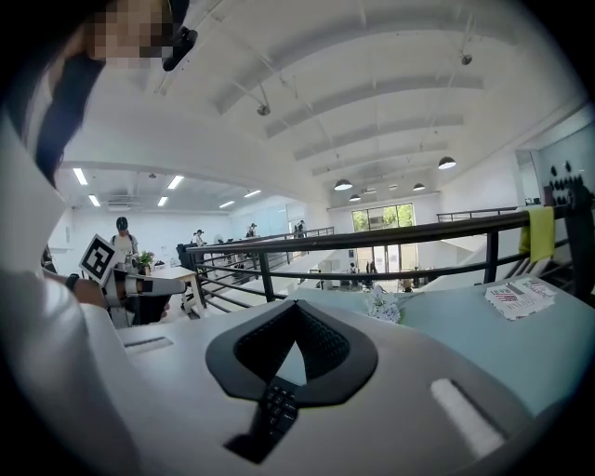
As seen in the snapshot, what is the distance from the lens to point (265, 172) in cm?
310.4

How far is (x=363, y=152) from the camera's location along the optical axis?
349.6 centimetres

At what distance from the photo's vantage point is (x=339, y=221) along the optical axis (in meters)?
5.814

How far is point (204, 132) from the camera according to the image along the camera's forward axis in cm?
189.1

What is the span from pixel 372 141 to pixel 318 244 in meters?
3.845

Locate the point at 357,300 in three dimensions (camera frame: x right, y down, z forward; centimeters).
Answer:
(22.3, 25.3, 48.1)

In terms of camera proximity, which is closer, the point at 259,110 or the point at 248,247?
the point at 248,247

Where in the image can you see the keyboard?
(273, 408)

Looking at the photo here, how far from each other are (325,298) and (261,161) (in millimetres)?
3266

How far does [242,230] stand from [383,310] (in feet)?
17.242

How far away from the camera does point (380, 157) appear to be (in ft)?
11.536

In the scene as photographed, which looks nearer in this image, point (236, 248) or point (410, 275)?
point (410, 275)

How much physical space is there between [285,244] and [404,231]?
60.9 cm

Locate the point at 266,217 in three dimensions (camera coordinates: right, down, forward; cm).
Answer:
(-117.5, -62.7, 503.3)

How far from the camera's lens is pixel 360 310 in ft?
1.351

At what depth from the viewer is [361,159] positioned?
12.337 ft

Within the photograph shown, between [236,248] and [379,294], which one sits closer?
[379,294]

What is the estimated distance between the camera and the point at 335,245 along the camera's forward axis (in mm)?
675
